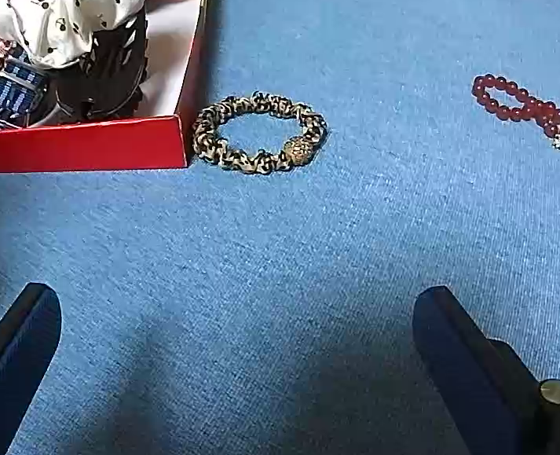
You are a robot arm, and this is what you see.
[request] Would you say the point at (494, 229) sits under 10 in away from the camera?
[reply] yes
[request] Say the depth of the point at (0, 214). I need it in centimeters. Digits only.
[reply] 20.1
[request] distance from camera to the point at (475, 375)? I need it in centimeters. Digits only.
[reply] 8.5
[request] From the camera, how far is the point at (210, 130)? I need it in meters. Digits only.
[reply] 0.230
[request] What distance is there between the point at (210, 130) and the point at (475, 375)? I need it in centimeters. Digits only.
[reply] 17.9
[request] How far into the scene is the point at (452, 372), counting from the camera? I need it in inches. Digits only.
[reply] 3.7
